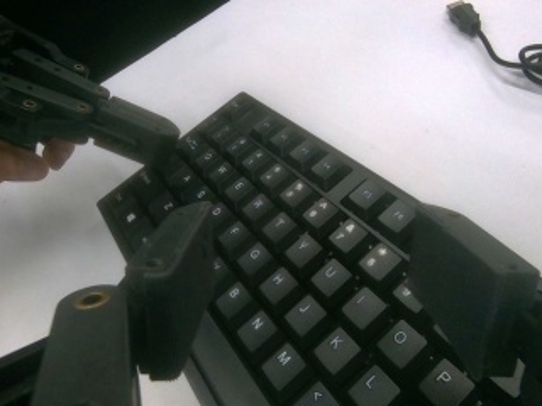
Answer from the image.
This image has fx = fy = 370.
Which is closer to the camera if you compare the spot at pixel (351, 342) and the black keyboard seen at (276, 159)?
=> spot at pixel (351, 342)
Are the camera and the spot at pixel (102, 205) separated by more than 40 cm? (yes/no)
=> No.
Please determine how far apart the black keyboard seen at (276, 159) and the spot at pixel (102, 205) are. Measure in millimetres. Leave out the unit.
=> 119
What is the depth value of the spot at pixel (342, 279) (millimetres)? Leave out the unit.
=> 153
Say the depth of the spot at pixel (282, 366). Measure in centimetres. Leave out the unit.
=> 14.1
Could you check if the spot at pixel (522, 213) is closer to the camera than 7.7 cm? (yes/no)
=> No.
